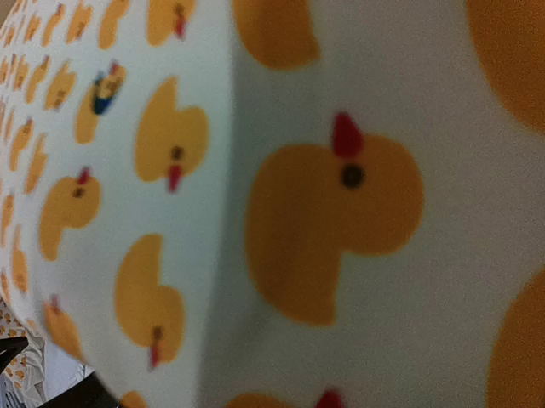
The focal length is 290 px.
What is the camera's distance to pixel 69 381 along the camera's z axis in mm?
255

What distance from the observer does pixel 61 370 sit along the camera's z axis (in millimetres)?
268

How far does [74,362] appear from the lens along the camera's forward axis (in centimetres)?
25.6
